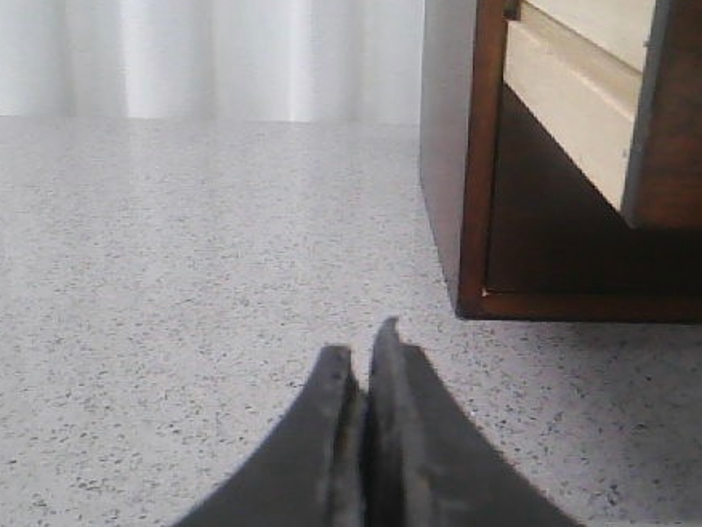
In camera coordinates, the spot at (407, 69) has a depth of 77.7 centimetres.
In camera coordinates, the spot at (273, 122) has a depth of 79.6 centimetres.
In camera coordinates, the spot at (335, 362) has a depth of 11.2 centimetres.
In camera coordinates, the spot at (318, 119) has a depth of 79.7 centimetres.
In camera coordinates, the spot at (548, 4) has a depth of 26.4 centimetres.
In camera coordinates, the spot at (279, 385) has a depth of 32.5 centimetres.
